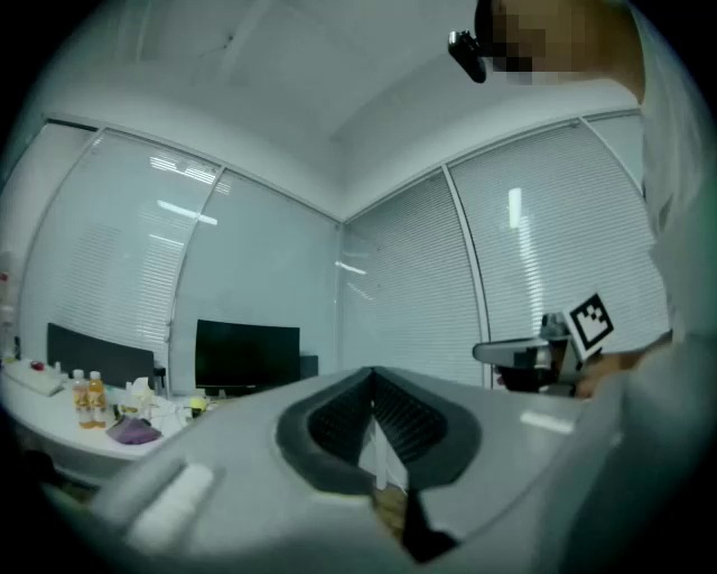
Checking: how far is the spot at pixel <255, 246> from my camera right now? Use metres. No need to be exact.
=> 1.13 m
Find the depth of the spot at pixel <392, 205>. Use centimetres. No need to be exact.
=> 135 cm
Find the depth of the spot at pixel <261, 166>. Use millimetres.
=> 1185 mm
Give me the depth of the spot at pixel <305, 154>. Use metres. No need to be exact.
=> 1.55 m
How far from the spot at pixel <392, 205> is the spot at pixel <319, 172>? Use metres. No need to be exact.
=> 1.01 m
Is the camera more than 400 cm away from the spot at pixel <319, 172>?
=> no
